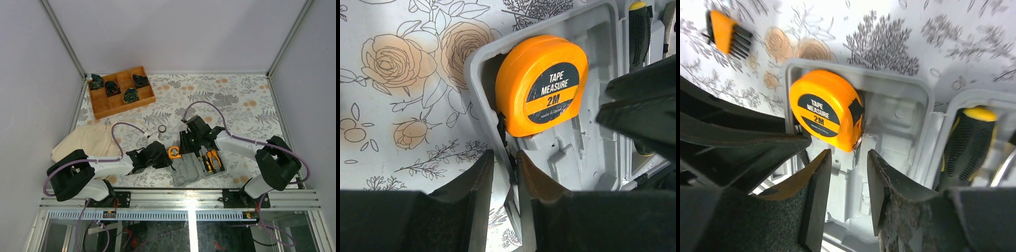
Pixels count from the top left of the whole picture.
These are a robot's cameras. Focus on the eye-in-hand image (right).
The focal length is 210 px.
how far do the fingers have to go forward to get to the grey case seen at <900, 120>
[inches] 0.9 inches.
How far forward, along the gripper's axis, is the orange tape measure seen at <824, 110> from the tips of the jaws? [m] 0.023 metres.
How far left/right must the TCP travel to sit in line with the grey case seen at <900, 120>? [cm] 3.9 centimetres to the right.
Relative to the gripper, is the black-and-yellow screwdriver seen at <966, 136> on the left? No.
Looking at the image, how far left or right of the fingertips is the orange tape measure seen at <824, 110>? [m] 0.018 metres to the left.
